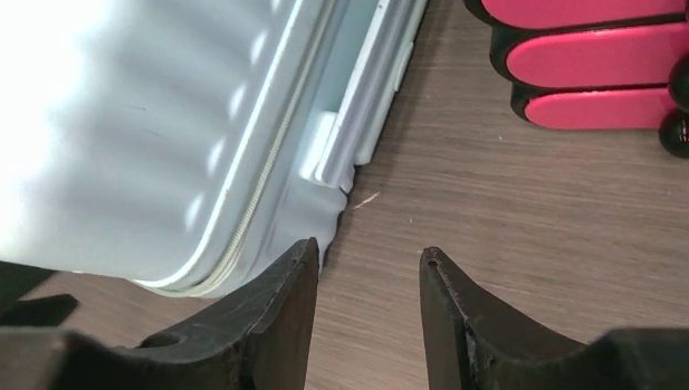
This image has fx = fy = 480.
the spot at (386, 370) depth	33.8 centimetres
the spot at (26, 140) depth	19.1 centimetres
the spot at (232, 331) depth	8.2 centimetres
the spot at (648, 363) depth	3.2 centimetres
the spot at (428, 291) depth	11.9 centimetres
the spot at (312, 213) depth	33.1 centimetres
